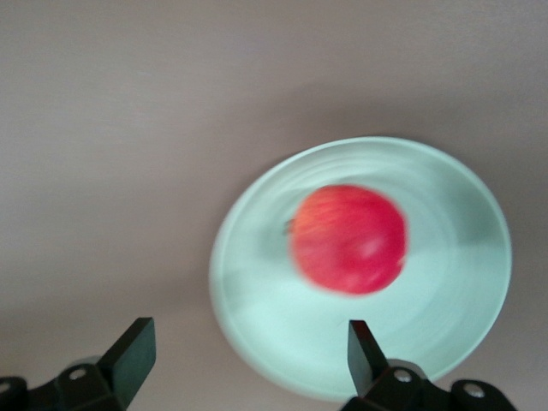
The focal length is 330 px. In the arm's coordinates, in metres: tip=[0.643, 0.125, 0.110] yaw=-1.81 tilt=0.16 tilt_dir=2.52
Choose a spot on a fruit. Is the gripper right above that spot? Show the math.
Fruit: at (347, 233)
Spot straight below the gripper: (269, 245)
Error right in the image ≈ 0.061 m
Error up in the image ≈ 0.013 m
Image right, in the arm's axes = (cos(yaw), sin(yaw)) = (cos(-1.81), sin(-1.81)) = (-0.237, -0.972)
Image up, in the arm's axes = (-sin(yaw), cos(yaw)) = (0.972, -0.237)
Move = error right · image right + error up · image up = 0.061 · (-0.237, -0.972) + 0.013 · (0.972, -0.237) = (-0.002, -0.062) m
Goal = tip + move = (0.643, 0.125) + (-0.002, -0.062) = (0.641, 0.063) m
Distance to move = √((-0.002)² + (-0.062)²) = 0.062 m
Lined up (within 0.02 m)? 0.062 ≥ 0.02, so no
